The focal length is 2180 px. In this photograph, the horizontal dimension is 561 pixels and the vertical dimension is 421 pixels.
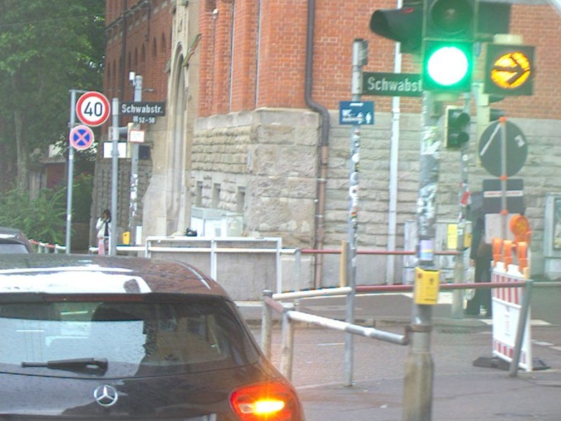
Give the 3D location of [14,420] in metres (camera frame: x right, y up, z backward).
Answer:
(-0.91, -0.72, -7.48)

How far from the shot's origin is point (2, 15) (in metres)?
60.0

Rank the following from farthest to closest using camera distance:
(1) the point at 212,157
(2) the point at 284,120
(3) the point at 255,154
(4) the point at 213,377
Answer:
1. (1) the point at 212,157
2. (3) the point at 255,154
3. (2) the point at 284,120
4. (4) the point at 213,377

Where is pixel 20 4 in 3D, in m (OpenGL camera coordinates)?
(-7.40, 5.82, -62.12)

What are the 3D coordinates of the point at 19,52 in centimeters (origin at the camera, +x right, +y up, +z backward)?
(-726, 436, -6055)

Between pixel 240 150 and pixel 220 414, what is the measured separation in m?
35.8

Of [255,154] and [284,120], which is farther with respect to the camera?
[255,154]

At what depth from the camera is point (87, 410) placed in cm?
747

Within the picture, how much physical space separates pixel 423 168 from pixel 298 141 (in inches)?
89.1

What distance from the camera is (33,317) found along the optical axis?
7634mm

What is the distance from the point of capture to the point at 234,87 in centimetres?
4795

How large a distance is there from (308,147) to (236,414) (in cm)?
3041

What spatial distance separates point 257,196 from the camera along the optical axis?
134 feet

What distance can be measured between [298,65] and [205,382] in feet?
100

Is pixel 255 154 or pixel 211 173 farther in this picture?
pixel 211 173

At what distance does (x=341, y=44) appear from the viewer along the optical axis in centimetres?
3804

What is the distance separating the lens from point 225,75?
4787cm

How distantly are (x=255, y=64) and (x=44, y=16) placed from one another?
71.0ft

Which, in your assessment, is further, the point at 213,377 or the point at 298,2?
the point at 298,2

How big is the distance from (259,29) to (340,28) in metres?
4.28

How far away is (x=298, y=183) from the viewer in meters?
37.8

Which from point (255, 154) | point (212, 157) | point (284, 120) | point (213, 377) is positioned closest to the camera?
point (213, 377)

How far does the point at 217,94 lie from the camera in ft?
158
